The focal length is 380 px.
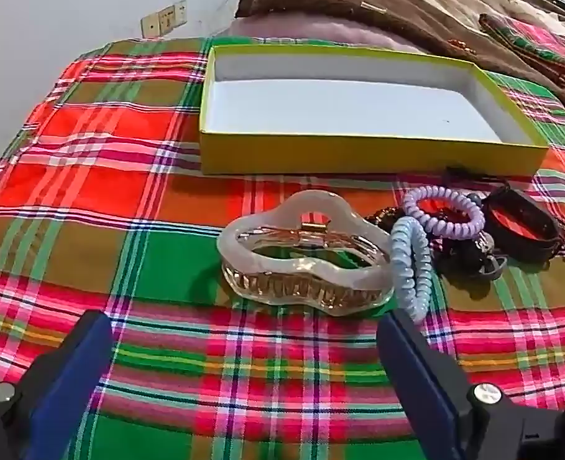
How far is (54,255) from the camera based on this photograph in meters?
0.194

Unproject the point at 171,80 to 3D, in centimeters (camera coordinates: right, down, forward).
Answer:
(-10.4, -14.3, 33.6)

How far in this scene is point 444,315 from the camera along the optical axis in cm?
18.9

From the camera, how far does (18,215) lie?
21.0 cm

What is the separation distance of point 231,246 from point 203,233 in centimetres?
4.4

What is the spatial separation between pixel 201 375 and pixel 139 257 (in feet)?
0.254

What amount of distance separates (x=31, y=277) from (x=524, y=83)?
1.890ft

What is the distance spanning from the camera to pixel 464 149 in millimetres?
248

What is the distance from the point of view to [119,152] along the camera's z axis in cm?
25.6

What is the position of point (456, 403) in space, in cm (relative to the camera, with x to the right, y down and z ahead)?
(3.9, 3.8, 7.2)

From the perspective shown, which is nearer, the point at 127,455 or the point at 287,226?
the point at 127,455

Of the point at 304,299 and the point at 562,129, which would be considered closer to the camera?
the point at 304,299

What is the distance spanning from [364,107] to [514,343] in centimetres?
22.8

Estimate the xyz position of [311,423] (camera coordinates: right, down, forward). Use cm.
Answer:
(1.4, 8.4, 15.1)

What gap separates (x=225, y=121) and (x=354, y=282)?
0.186m

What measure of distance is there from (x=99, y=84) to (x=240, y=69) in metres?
0.143

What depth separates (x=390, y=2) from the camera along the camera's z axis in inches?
21.67

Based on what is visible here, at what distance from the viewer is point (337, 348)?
7.02 inches

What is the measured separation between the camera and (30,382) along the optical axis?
68 mm

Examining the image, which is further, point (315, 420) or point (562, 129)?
point (562, 129)

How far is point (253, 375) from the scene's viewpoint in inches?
6.48

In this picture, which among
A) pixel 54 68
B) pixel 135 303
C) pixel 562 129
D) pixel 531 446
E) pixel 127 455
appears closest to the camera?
pixel 531 446

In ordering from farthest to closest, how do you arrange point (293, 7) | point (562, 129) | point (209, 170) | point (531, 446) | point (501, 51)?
point (501, 51)
point (293, 7)
point (562, 129)
point (209, 170)
point (531, 446)
